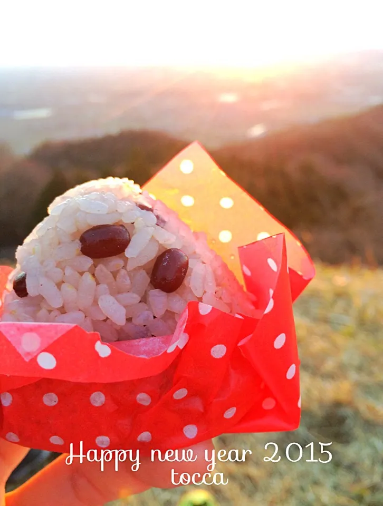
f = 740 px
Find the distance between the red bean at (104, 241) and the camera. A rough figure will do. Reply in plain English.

Looking through the camera, the red bean at (104, 241) is about 19 centimetres away.

